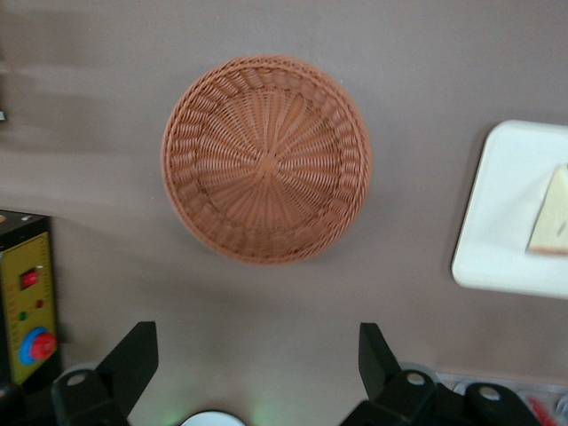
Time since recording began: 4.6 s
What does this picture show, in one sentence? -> It shows a robot gripper's view of a grey surface with an empty wicker basket, part of a white board or tray holding a pale wedge, and a yellow and black control box.
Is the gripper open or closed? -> It is open.
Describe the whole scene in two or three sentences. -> A round, reddish-brown woven basket sits empty on a plain grey surface. To the right is part of a white board or tray with a pale wedge-shaped item on it, and to the left is a black and yellow box with a red button. Two dark gripper fingers reach in from the bottom edge.
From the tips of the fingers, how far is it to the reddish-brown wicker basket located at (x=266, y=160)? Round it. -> approx. 15 inches
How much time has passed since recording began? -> 4.6 s
